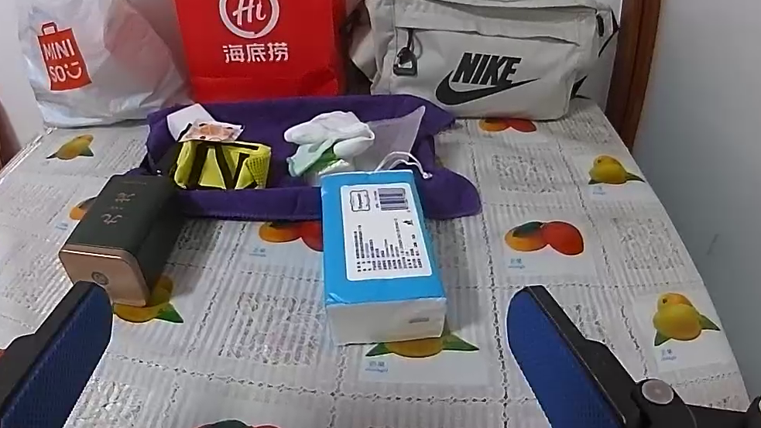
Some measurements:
Question: If the left arm grips the grey Nike bag @ 478,49 across its width and the right arm grips the blue tissue pack the same way, which arm's gripper is open narrower, right arm or left arm?
Answer: Right arm.

Question: If only a small patch of counter is free, is the blue tissue pack the better one to put there rather than the grey Nike bag @ 478,49?
Answer: Yes.

